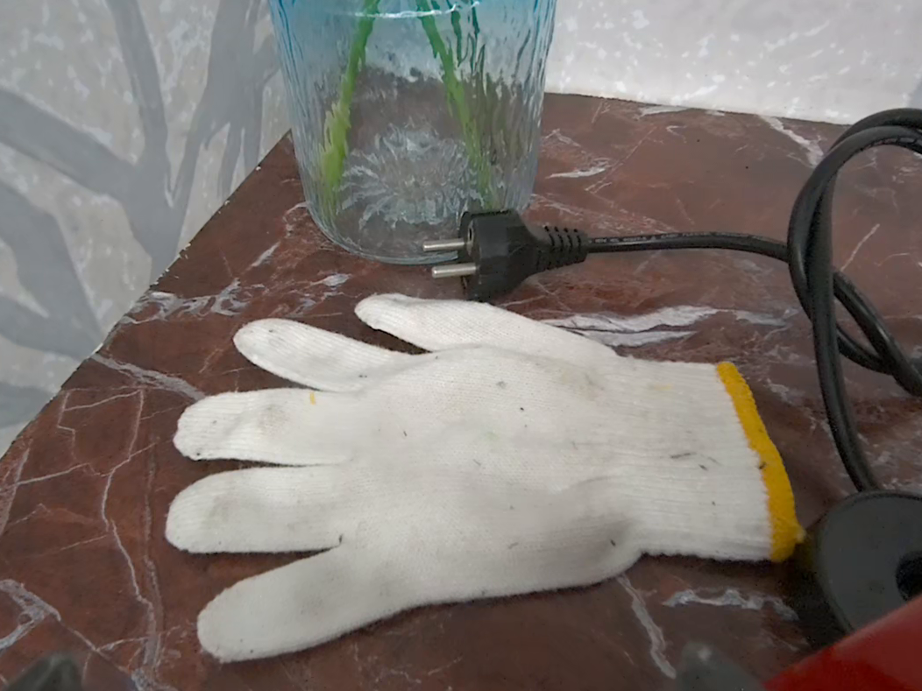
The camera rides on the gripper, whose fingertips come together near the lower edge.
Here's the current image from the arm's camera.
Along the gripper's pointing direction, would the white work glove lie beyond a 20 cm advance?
nope
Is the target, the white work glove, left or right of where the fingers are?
right
